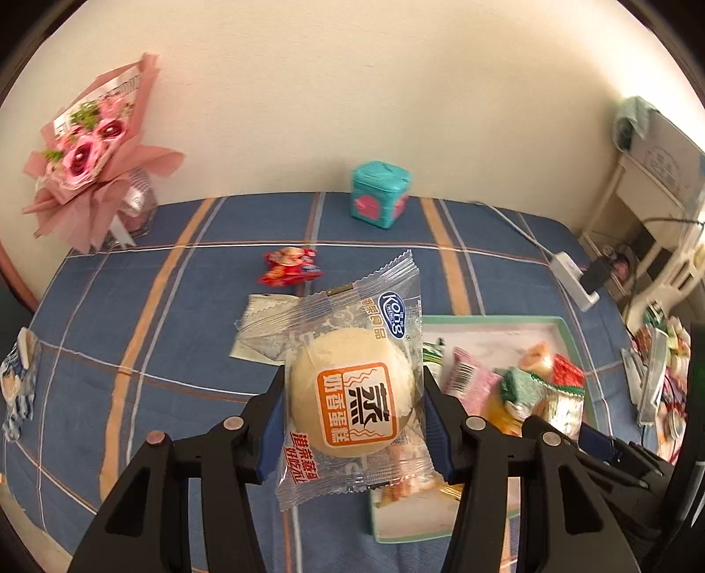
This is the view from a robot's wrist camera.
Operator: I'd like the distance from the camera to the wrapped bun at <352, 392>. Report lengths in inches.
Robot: 3.4 inches
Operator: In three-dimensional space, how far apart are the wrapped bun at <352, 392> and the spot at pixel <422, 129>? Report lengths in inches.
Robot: 18.7 inches
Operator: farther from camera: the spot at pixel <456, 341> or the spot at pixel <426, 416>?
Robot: the spot at pixel <456, 341>
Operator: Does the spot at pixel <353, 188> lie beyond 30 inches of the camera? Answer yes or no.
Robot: no
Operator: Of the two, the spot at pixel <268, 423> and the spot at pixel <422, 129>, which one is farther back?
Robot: the spot at pixel <422, 129>
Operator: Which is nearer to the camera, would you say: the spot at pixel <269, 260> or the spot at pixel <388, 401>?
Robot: the spot at pixel <388, 401>
